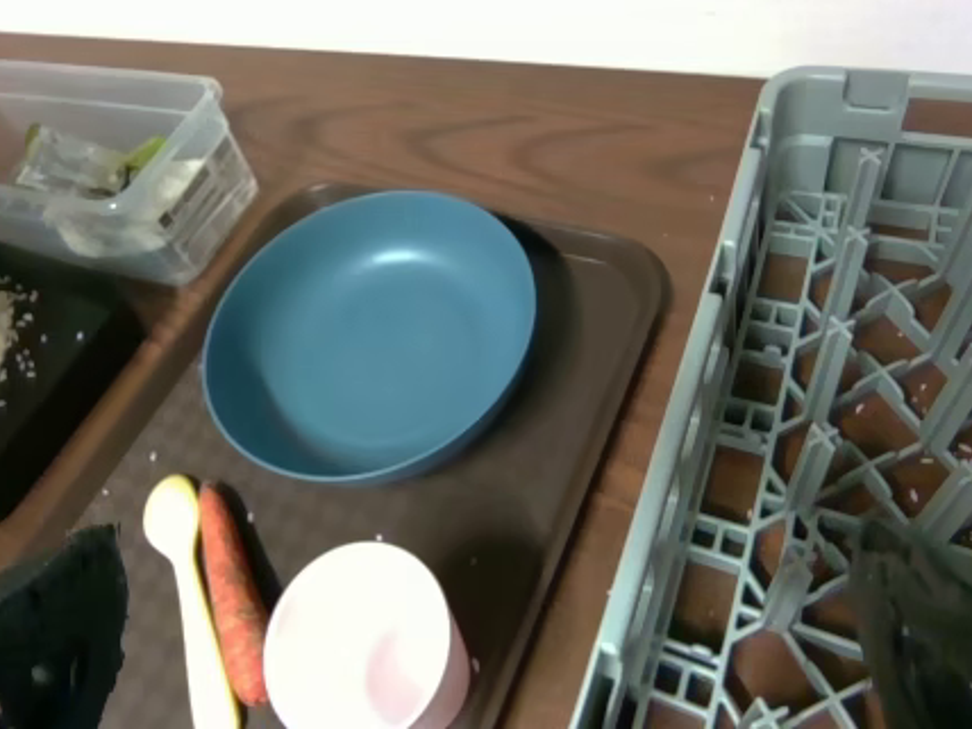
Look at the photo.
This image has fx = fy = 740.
Input: How far left/right must the TCP travel to sit in line with the pink cup, in centimeters? Digits only. Count left as positive.
Output: 4.1
Input: How far left/right must the TCP travel to sit in line with the black tray seen at [482, 516], in centimeters? Digits only. Count left as positive.
Output: -0.4
Input: How far left/right must the TCP travel to sit in line with the pale yellow spoon, in centimeters? Digits only. Use signs: + is left.
Output: 17.5
Input: I'm the arm. In my wrist camera, how far is the pink cup above or below where I'm pointing, in centimeters? Digits only. Positive means up.
Output: -16.6
